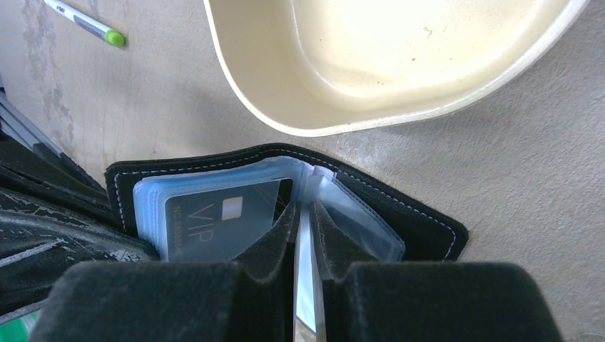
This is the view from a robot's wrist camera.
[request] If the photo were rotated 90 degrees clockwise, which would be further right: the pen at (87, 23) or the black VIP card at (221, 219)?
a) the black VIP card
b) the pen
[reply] b
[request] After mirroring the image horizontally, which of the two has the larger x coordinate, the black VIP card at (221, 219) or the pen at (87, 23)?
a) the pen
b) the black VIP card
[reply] a
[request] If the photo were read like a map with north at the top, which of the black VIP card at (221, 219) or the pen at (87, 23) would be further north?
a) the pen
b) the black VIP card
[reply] a
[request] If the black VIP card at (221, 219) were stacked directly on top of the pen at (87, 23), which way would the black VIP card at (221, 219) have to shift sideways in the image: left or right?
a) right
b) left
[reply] b
